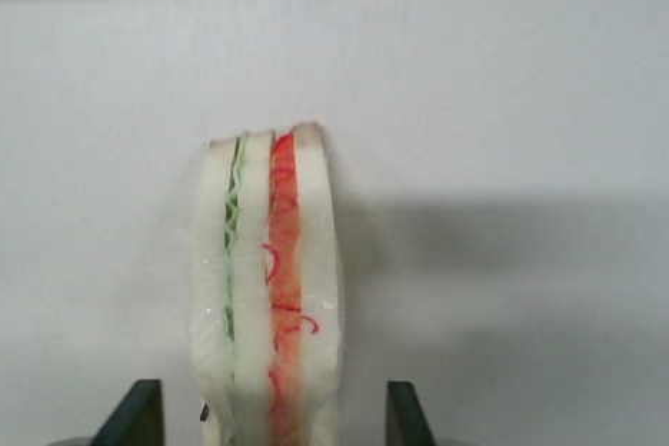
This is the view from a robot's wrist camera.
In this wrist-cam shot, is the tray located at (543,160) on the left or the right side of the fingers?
right
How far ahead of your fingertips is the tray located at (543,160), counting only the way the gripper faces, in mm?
~72 millimeters
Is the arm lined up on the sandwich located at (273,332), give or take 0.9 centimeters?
no
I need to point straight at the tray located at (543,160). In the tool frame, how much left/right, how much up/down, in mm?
104 millimeters right and 67 millimeters up
